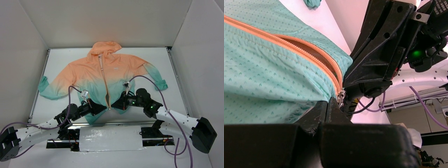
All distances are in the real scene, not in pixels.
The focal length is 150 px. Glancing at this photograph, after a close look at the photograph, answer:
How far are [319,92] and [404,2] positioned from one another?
0.500 feet

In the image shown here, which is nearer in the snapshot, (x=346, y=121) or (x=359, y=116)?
(x=346, y=121)

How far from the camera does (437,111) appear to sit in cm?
78.7

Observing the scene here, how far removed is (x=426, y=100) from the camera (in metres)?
0.724

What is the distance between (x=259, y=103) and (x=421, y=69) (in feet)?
1.037

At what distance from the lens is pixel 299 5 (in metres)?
0.463

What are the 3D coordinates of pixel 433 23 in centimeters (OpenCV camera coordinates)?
(14.9, -9.2, 22.3)

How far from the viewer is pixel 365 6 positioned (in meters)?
0.652

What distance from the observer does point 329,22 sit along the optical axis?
617mm

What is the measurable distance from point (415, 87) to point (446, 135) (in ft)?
8.839

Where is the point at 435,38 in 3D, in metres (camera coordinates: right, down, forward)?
(0.170, -0.079, 0.250)

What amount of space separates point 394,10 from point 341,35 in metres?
0.519

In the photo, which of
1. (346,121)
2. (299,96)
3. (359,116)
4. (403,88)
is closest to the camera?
(346,121)

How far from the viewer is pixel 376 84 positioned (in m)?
0.432

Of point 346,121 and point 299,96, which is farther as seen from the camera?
point 299,96

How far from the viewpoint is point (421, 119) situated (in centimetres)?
284.4

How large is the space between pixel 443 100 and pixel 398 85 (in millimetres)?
486

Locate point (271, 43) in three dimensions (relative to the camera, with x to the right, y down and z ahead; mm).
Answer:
(-67, -42, 152)

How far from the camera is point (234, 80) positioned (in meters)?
0.134

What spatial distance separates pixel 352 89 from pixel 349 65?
1.040 ft

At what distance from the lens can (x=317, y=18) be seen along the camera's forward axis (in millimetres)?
539

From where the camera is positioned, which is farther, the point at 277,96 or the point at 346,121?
the point at 277,96

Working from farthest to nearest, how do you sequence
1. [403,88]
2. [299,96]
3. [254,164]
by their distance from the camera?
[403,88]
[299,96]
[254,164]
